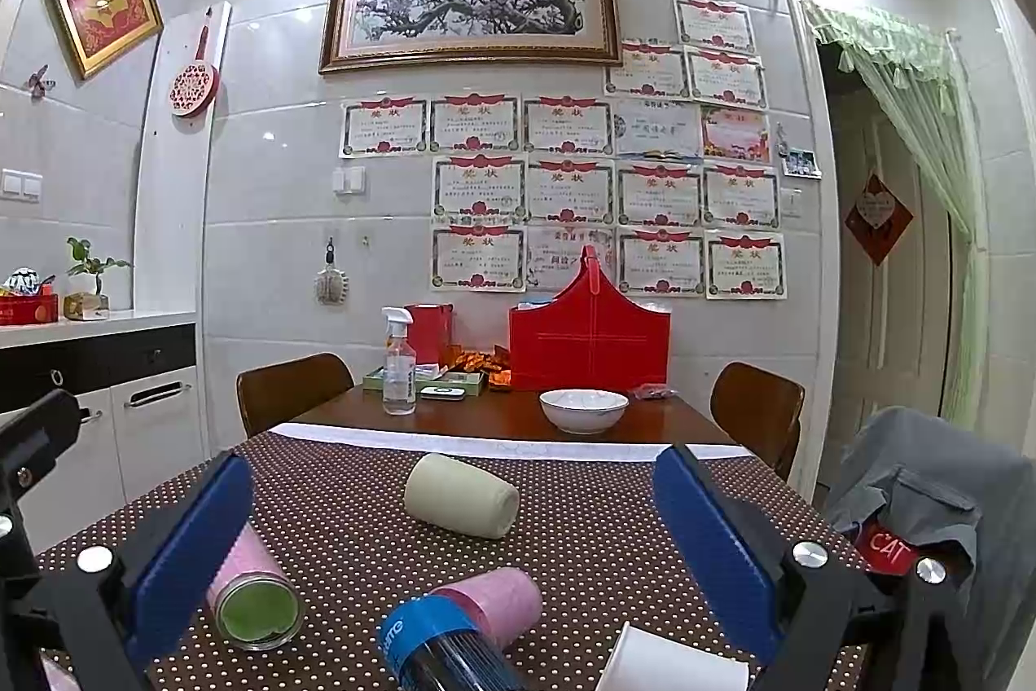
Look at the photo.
### What's the straight distance from the blue-banded dark metal cup at (458,678) over to the white bowl at (585,411) (centimetres)? Roughly is fine. Digits only.
68

### What is the length of the cream cup at (463,496) at its widest or tallest, whichever is longer (centimetres)? Roughly is fine. Digits only.
12

### how far between the red box at (589,336) and the pink cup at (503,605)
In centimetres, please. Roughly is fine. Digits only.
99

